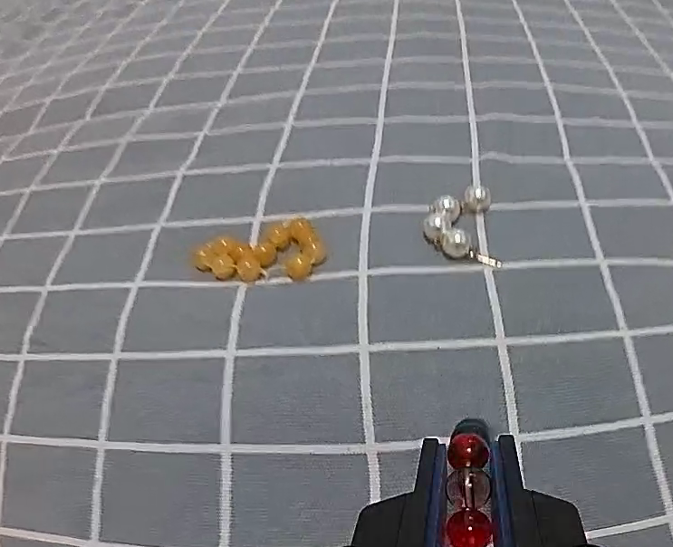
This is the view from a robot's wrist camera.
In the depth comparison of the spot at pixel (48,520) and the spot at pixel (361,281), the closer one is the spot at pixel (48,520).
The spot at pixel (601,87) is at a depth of thirty-two centimetres.
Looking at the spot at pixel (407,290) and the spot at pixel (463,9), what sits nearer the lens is the spot at pixel (407,290).
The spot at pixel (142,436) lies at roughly nineteen centimetres from the camera.
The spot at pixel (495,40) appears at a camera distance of thirty-seven centimetres.
